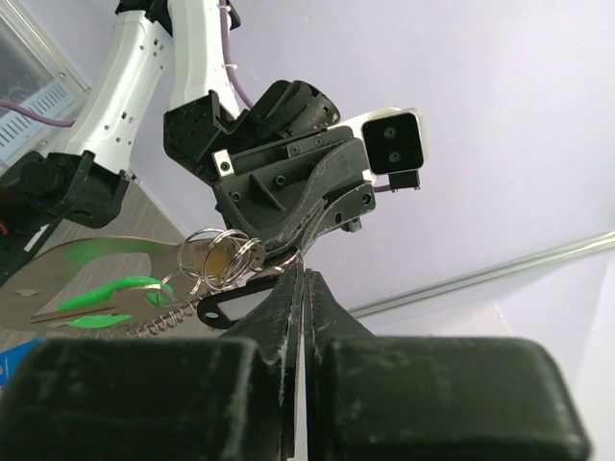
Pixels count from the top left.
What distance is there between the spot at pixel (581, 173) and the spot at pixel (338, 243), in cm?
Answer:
About 55.2 centimeters.
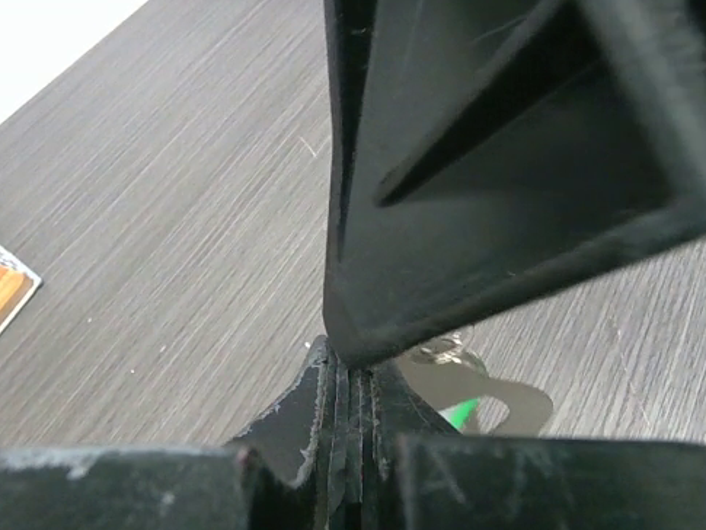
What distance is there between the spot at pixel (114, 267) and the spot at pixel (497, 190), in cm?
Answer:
About 36.5 centimeters.
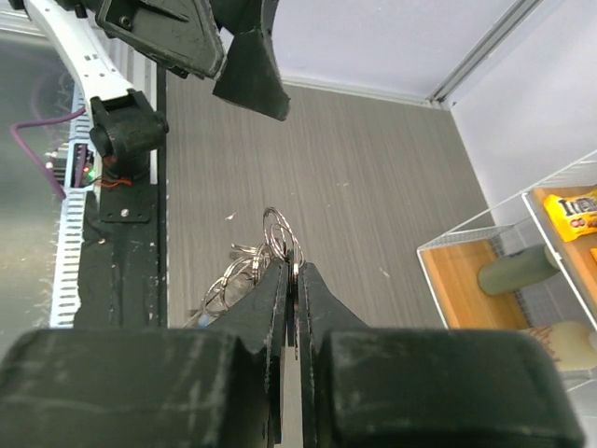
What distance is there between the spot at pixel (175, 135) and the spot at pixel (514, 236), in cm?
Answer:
About 69.6 centimeters.
